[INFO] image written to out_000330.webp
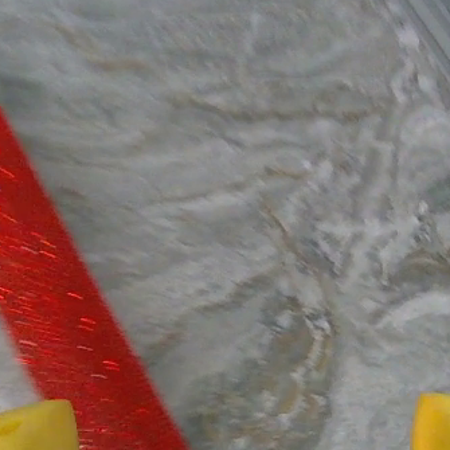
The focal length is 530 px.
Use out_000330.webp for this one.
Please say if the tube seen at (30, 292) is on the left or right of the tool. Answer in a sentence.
Measured against the claw, the tube seen at (30, 292) lies left.

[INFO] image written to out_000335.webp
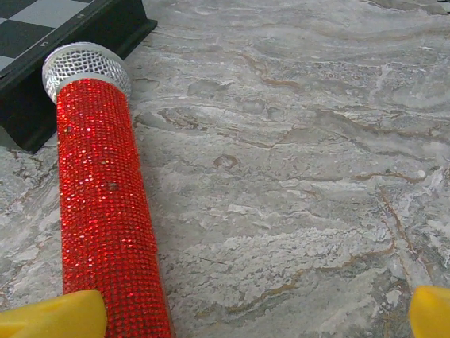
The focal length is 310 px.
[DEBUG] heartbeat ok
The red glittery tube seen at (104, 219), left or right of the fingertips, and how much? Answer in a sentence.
The arm's lateral step to align the jaws with the red glittery tube seen at (104, 219) is 2.6in to the left.

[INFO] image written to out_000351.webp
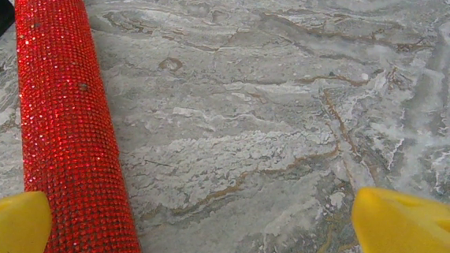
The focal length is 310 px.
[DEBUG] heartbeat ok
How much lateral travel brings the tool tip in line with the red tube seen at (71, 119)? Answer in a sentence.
With respect to the gripper tips, the lateral displacement of the red tube seen at (71, 119) is 2.2in to the left.

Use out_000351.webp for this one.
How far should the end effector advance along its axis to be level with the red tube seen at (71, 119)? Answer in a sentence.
Moving straight along its axis, the tool tip reaches the level of the red tube seen at (71, 119) after 1.8in.

